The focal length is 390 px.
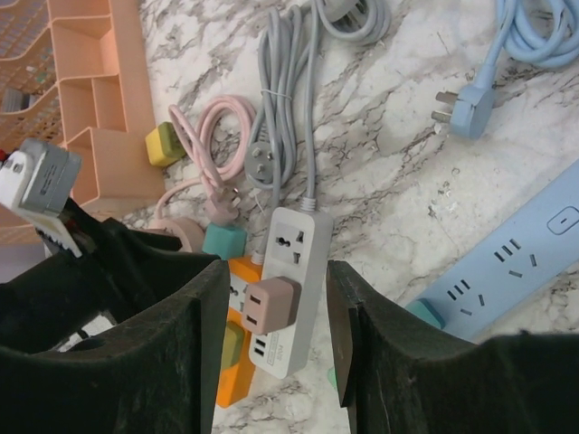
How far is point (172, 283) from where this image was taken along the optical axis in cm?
31.0

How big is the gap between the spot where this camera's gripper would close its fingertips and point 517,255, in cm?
18.0

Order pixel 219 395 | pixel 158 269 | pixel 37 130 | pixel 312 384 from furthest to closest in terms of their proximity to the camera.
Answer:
1. pixel 37 130
2. pixel 219 395
3. pixel 312 384
4. pixel 158 269

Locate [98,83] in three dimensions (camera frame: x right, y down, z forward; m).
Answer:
(-0.239, -0.167, 0.492)

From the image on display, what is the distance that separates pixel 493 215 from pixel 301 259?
157 millimetres

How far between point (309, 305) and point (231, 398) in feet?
0.463

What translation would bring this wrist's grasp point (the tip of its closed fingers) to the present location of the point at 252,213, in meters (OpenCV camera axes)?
(-0.035, -0.023, 0.270)

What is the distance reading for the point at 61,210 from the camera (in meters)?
0.269

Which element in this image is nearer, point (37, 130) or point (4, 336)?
point (4, 336)

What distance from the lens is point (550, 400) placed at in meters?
0.031

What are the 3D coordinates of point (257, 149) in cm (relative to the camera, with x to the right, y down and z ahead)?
(-2.9, -6.2, 36.2)

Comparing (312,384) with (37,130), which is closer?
(312,384)

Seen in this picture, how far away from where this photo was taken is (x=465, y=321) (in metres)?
0.267

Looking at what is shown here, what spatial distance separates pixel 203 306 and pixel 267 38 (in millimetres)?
339

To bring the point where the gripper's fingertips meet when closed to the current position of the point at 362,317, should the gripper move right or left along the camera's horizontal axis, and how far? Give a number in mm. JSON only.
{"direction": "right", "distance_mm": 21}

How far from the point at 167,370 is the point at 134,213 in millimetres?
516

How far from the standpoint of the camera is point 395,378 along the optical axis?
0.187ft

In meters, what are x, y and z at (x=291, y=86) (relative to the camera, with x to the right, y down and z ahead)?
(0.002, -0.124, 0.371)

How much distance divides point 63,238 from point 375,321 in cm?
24.3

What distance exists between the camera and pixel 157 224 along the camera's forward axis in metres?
0.471

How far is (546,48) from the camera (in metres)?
0.234

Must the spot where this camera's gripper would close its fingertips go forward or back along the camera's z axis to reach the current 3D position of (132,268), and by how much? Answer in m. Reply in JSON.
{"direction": "forward", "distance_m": 0.127}

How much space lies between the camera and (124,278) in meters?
0.278

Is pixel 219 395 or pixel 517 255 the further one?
pixel 219 395

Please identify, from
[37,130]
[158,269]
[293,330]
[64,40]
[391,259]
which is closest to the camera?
[158,269]

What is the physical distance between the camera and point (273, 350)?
367 mm

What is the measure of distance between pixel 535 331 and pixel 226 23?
1.369 ft
